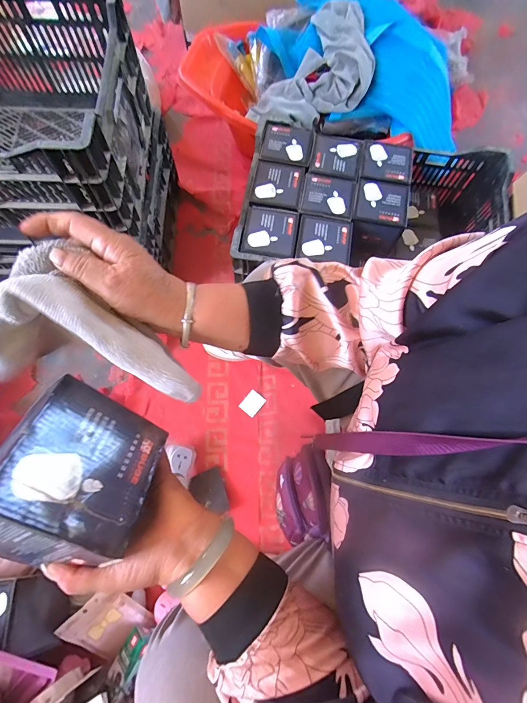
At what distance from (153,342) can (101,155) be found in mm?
408

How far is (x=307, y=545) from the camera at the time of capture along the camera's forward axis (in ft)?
1.44

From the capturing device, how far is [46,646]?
1.874ft

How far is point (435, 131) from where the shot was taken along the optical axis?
2.889ft

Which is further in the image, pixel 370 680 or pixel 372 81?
pixel 372 81

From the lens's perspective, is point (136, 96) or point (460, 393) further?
point (136, 96)

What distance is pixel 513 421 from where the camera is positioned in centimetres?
17.7

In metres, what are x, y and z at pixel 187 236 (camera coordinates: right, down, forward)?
(-0.224, -0.339, 0.983)

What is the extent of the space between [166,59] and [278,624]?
1666 mm

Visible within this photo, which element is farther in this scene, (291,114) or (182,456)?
(291,114)

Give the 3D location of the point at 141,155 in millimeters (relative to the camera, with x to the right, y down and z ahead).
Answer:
(-274, -440, 749)

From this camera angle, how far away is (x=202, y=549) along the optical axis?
0.931 feet

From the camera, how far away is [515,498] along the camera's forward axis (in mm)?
174

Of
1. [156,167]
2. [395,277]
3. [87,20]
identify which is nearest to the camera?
[395,277]

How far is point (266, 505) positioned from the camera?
29.78 inches

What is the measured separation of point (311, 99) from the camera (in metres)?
0.89

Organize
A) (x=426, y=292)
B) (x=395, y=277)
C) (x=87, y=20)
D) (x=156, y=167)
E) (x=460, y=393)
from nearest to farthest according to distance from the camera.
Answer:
(x=460, y=393), (x=426, y=292), (x=395, y=277), (x=87, y=20), (x=156, y=167)

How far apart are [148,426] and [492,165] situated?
38.08 inches

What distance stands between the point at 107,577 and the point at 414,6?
1.85 m

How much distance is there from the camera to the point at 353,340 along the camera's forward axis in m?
0.32

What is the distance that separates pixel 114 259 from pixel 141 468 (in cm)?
18.3

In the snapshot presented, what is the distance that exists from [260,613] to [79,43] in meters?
1.01

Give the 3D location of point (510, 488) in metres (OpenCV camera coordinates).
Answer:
(0.132, 0.073, 0.178)
